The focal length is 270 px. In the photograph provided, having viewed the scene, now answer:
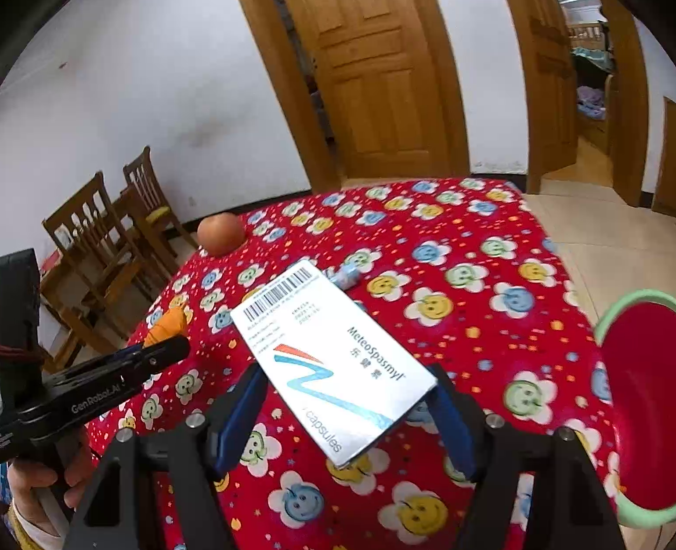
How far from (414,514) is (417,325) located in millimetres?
140

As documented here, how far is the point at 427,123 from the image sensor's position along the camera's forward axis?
137.0cm

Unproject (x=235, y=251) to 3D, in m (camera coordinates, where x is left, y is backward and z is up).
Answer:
(0.158, -0.395, 0.038)

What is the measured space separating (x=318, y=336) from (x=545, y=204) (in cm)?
163.2

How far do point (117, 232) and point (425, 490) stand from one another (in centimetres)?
172.5

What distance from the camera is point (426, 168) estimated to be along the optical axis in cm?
157.7

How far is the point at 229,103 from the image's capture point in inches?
52.81

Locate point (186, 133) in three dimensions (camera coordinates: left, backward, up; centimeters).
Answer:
(109.5, -153.7, 105.2)

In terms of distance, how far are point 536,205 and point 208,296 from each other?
1.57 metres

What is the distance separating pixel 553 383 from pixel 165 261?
179.3cm

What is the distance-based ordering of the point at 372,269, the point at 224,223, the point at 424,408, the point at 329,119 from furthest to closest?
the point at 329,119
the point at 224,223
the point at 372,269
the point at 424,408

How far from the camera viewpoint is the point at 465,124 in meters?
1.13

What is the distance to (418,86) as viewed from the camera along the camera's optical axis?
122.8 cm

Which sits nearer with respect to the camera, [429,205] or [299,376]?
[299,376]

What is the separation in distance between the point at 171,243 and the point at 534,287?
2.71 metres

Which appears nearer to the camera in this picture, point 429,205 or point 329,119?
point 429,205

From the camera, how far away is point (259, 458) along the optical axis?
0.15 metres

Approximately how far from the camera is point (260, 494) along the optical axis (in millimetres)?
129

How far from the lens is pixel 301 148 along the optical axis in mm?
1500

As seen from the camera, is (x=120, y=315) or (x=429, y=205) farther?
(x=120, y=315)

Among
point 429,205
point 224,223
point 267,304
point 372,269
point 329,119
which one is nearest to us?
point 267,304

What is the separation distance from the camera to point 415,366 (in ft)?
0.30

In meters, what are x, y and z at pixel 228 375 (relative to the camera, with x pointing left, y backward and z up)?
(0.100, -0.219, -0.089)
